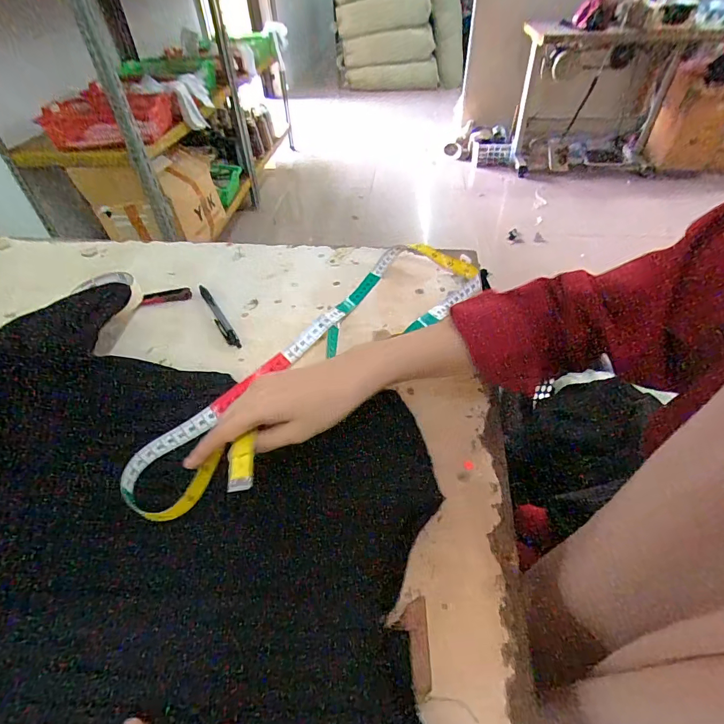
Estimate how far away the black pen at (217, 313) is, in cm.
50.5
